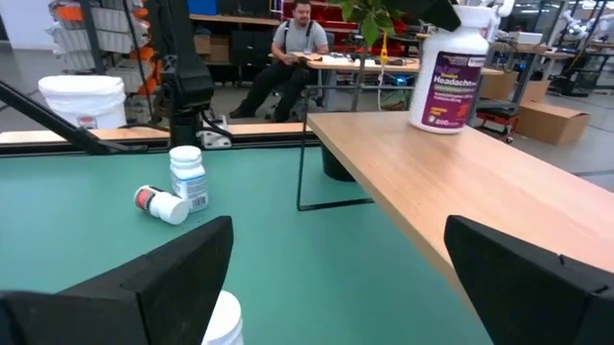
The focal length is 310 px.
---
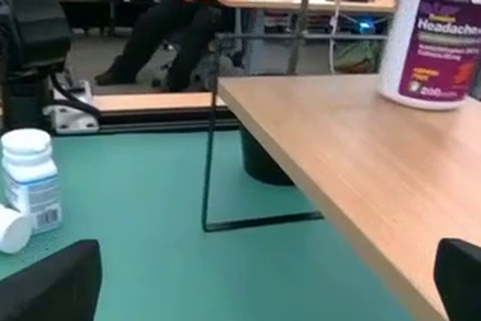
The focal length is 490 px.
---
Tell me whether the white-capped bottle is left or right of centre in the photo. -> Left
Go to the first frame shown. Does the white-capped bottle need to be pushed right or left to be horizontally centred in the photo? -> Right
